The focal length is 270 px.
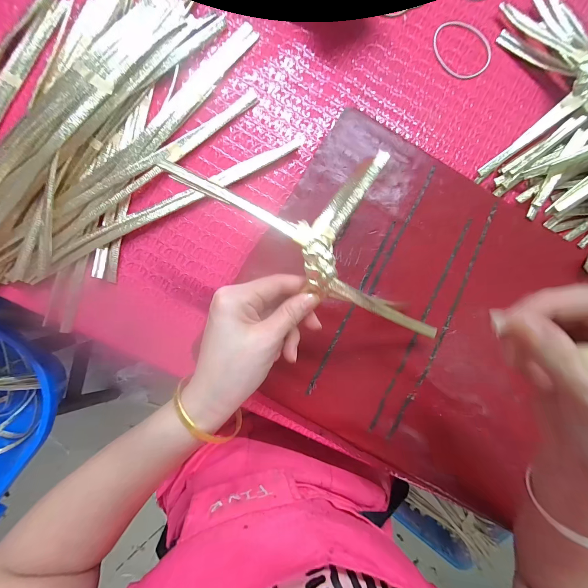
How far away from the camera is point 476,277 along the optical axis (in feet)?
0.958

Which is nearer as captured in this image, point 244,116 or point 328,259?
point 328,259

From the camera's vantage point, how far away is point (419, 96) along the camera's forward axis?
31.3 cm

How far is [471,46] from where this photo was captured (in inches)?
12.53

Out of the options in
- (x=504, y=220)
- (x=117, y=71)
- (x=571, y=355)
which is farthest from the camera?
(x=504, y=220)

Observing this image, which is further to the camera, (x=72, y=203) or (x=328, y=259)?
(x=72, y=203)

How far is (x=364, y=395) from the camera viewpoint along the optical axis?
0.280m

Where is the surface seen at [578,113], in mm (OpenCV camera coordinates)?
(313, -199, 298)

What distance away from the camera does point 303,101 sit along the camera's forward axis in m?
0.303

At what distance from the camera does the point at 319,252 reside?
7.38 inches

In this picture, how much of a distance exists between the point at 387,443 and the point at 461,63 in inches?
17.31

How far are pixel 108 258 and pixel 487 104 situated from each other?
1.508 ft

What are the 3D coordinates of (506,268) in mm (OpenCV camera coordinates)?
(231, -28, 293)

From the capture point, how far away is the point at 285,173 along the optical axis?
0.977ft

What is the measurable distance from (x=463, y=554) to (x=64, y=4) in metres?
1.509

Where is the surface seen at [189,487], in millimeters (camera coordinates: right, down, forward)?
(-121, 226, 315)

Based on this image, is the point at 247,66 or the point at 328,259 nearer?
the point at 328,259

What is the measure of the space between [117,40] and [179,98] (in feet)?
0.234

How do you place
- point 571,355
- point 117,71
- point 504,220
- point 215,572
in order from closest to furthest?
point 571,355
point 215,572
point 117,71
point 504,220

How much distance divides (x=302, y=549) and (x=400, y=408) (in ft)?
0.516

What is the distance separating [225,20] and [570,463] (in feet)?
1.566

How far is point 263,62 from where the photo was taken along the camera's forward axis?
30.0 centimetres

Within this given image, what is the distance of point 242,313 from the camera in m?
0.176
